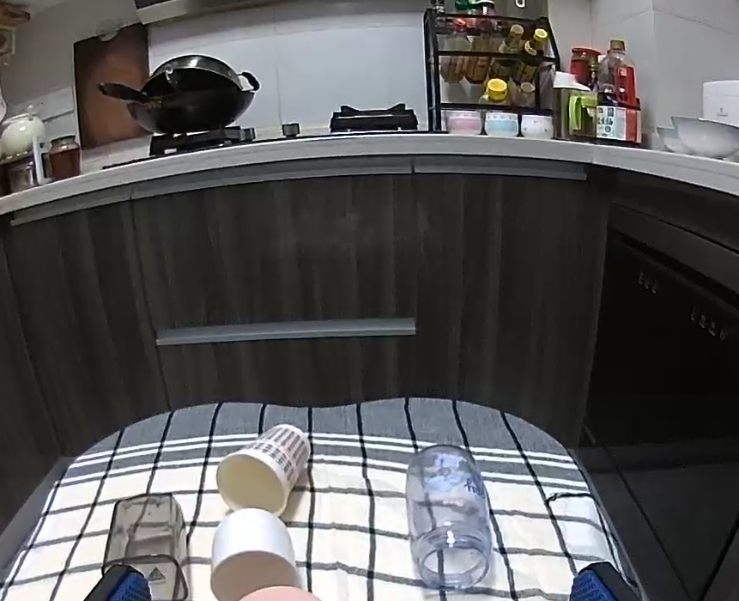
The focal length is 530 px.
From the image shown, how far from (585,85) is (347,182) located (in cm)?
73.2

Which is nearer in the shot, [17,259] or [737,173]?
[737,173]

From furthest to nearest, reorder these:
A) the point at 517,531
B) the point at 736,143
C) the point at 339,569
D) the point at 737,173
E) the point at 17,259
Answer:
the point at 17,259 → the point at 736,143 → the point at 737,173 → the point at 517,531 → the point at 339,569

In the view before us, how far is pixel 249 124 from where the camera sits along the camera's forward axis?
5.068ft

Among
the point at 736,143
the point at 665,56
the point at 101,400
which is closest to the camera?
the point at 736,143

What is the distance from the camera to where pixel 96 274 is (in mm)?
1103

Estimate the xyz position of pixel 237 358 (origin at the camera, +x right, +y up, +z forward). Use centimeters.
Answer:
(-29.8, -12.5, 116.0)

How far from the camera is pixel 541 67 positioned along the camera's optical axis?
1304 millimetres

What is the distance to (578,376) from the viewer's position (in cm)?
114.6

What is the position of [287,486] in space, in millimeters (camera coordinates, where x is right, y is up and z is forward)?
(-76, -168, 454)

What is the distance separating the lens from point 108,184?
40.15 inches

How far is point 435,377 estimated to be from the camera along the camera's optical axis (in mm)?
1165

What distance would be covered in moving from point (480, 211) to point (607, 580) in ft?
3.315

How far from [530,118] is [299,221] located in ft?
2.153

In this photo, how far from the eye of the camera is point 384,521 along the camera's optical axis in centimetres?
45.6

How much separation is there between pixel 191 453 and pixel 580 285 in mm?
865

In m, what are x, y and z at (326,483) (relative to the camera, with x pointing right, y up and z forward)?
(-0.044, -0.187, 0.516)

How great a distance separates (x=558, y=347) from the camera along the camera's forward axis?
1128mm

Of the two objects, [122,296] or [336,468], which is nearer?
[336,468]

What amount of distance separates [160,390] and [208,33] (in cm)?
109.3

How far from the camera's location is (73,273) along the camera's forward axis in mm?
1101

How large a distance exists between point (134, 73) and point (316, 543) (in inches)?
62.13

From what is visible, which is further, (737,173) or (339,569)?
(737,173)
